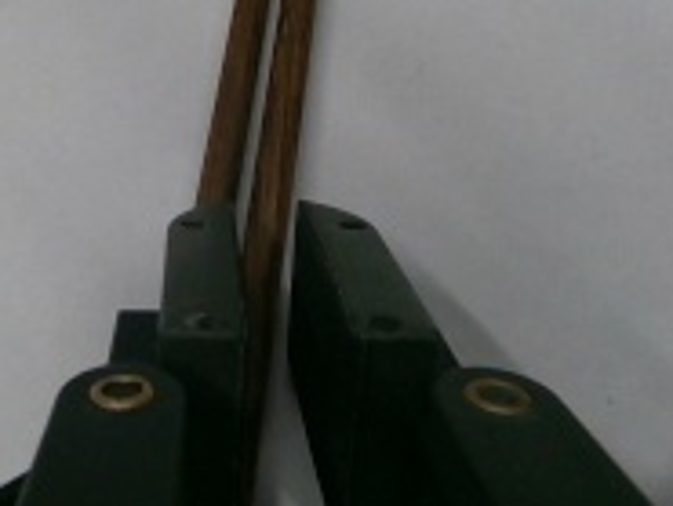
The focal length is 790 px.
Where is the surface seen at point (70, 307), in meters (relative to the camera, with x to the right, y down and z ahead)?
(-0.040, 0.008, 0.114)

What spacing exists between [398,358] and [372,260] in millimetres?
14

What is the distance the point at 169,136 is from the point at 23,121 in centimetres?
2.5

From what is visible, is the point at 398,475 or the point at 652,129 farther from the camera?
the point at 652,129

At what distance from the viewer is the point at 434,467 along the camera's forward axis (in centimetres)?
6.9

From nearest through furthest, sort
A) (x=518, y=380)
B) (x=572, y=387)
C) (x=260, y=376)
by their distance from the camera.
(x=518, y=380) → (x=260, y=376) → (x=572, y=387)

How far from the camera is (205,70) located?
0.13 meters

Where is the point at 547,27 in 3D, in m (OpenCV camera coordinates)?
(0.033, -0.036, 0.133)

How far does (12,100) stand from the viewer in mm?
123

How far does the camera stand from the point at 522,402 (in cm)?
7.3

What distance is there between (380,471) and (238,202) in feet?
0.15

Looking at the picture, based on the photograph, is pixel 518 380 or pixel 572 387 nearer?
pixel 518 380

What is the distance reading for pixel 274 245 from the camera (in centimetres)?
10.0

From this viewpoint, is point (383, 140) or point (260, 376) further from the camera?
point (383, 140)

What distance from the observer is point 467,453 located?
0.07 meters

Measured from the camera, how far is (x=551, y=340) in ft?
0.39

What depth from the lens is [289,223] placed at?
10.3 centimetres

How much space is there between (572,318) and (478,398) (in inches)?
2.02

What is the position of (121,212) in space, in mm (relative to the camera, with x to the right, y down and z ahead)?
(-33, -6, 119)

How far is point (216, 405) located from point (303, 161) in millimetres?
49

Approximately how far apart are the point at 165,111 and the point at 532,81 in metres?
0.06

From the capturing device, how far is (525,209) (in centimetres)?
12.4

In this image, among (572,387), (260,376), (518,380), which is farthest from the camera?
(572,387)
